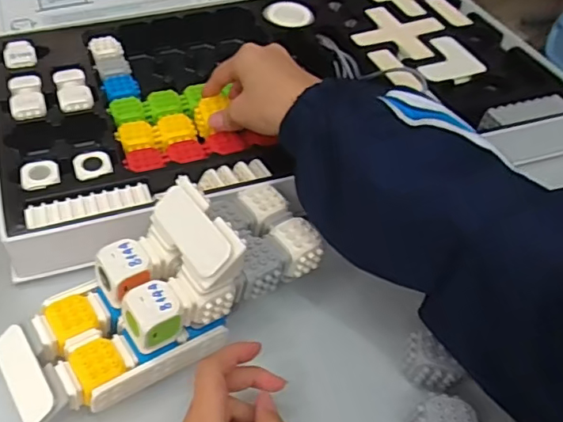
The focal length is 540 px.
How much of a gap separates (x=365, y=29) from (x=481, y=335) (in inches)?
15.90

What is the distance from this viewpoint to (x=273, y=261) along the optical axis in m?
0.38

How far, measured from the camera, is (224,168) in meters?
0.45

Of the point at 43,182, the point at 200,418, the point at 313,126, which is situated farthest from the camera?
the point at 43,182

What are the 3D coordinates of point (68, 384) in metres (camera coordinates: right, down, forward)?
(-0.133, 0.109, 0.318)

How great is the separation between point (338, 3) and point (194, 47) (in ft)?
0.57

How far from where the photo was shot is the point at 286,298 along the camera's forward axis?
424mm

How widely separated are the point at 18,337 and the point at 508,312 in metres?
0.29

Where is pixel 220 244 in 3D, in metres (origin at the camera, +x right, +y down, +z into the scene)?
(-0.038, 0.020, 0.326)

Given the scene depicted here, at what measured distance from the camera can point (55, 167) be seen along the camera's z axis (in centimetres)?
42.6

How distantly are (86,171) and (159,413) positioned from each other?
0.20 m

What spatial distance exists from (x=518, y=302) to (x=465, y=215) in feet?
0.17

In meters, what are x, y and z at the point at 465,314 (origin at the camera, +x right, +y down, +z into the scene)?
(0.103, 0.060, 0.336)

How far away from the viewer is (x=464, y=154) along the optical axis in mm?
343

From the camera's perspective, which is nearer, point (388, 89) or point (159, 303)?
point (159, 303)

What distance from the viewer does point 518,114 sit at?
0.54 metres

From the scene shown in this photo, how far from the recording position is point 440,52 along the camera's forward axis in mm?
606

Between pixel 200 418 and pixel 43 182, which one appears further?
pixel 43 182

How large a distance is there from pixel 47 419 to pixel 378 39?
1.620 ft

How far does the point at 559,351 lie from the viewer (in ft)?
0.93

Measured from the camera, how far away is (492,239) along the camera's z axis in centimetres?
31.1

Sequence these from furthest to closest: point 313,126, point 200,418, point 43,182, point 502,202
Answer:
point 43,182, point 313,126, point 502,202, point 200,418
